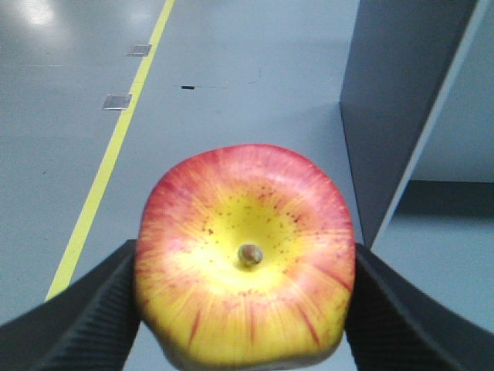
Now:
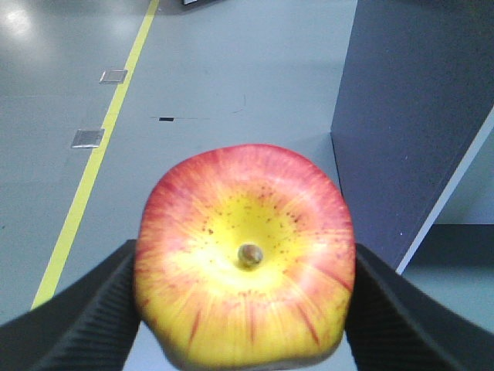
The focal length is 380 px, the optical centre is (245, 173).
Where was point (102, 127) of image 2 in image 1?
[129, 93]
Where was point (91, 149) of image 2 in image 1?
[120, 111]
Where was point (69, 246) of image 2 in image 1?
[101, 190]
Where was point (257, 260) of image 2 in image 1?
moved
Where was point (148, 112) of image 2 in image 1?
[171, 81]
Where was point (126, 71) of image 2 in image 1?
[150, 45]
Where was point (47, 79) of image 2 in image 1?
[78, 51]
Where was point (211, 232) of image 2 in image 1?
moved
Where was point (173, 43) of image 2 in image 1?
[194, 22]
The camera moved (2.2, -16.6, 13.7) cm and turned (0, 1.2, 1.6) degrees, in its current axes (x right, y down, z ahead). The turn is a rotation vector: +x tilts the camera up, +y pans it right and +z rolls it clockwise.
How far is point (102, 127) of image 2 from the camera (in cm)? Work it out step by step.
In image 1: (129, 93)
Lens distortion: small
With the camera's turn undone = (129, 93) rotated by (0, -1.2, -1.6) degrees = (118, 96)
Shift in y = 96 - 127 = -31 px
Pixels from centre = 96 - 173 = -77 px
Depth = (focal length * move down - pixels from centre * move ahead) / shift = (380 * (-16.6) - (-77) * 13.7) / (-31) = (-6308 - (-1054.9)) / (-31) = -5253.1 / (-31) = 169.5 cm
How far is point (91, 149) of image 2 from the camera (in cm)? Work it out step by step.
In image 1: (120, 111)
Lens distortion: small
With the camera's turn undone = (120, 111) rotated by (0, -1.2, -1.6) degrees = (109, 114)
Shift in y = 114 - 149 = -35 px
Pixels from centre = 114 - 173 = -59 px
Depth = (focal length * move down - pixels from centre * move ahead) / shift = (380 * (-16.6) - (-59) * 13.7) / (-35) = (-6308 - (-808.3)) / (-35) = -5499.7 / (-35) = 157.1 cm
